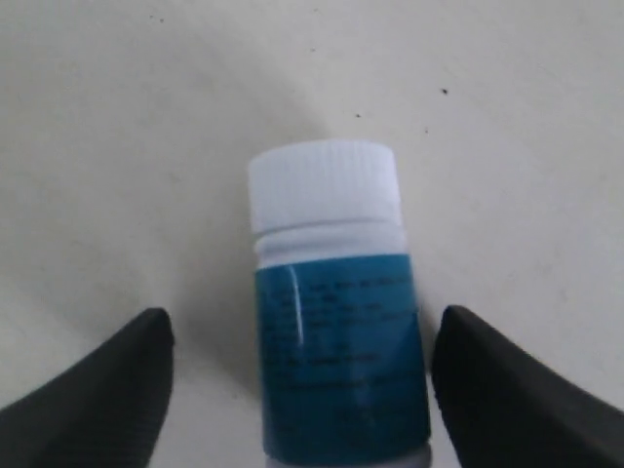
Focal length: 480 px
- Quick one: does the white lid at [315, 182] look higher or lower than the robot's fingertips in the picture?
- higher
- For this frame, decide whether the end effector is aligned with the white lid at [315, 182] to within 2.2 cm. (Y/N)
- N
